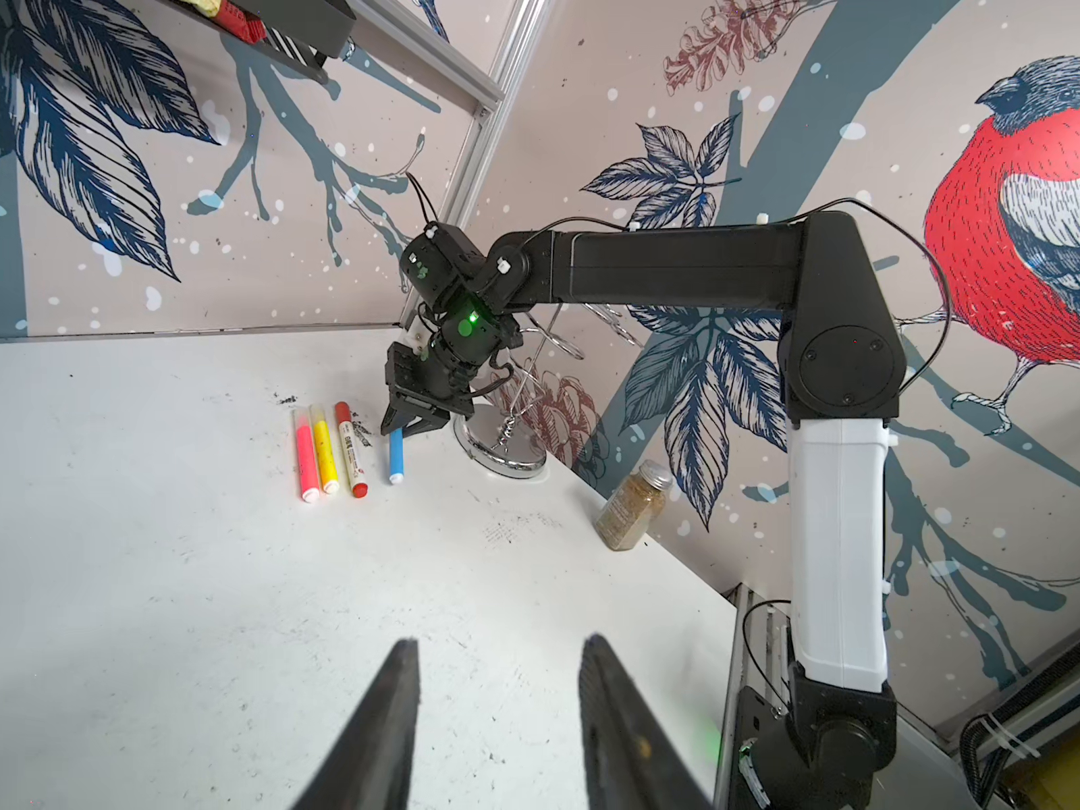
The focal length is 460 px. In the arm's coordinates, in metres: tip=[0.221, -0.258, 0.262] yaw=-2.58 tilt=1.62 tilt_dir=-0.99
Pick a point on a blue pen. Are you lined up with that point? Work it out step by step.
Blue pen: at (394, 440)
Spot straight below the gripper: below the image
Offset right in the image ~ -0.036 m
Offset up in the image ~ 0.391 m
Image right, in the arm's axes = (cos(yaw), sin(yaw)) = (cos(-2.58), sin(-2.58)) = (-0.846, -0.533)
Image up, in the arm's axes = (-sin(yaw), cos(yaw)) = (0.533, -0.846)
Move = offset right * image right + offset up * image up = -0.036 * (-0.846, -0.533) + 0.391 * (0.533, -0.846) = (0.239, -0.312) m
Goal = tip + move = (0.221, -0.258) + (0.239, -0.312) = (0.460, -0.570) m
Length of the move = sqrt(0.239**2 + (-0.312)**2) = 0.393 m
Lined up (within 0.02 m)? 0.393 >= 0.02, so no
